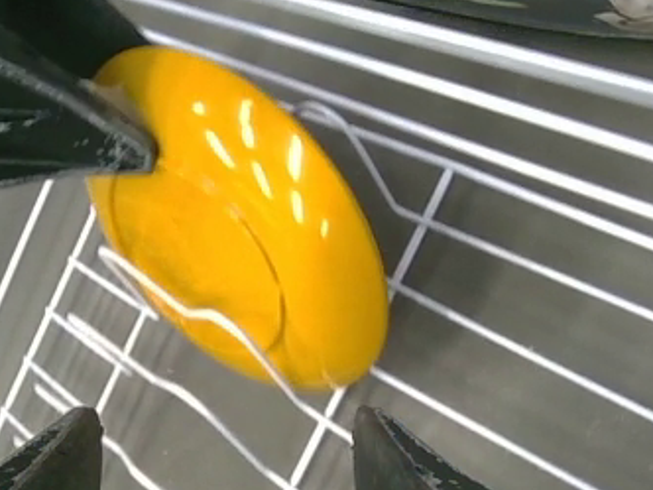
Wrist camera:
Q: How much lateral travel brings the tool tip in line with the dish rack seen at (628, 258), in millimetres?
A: Best guess: 142 millimetres right.
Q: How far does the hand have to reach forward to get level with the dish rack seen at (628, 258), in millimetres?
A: Roughly 113 millimetres ahead of the tips.
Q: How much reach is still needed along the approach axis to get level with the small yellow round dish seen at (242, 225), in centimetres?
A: Close to 10.2 centimetres.
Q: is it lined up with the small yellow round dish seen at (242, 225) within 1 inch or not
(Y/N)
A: N.
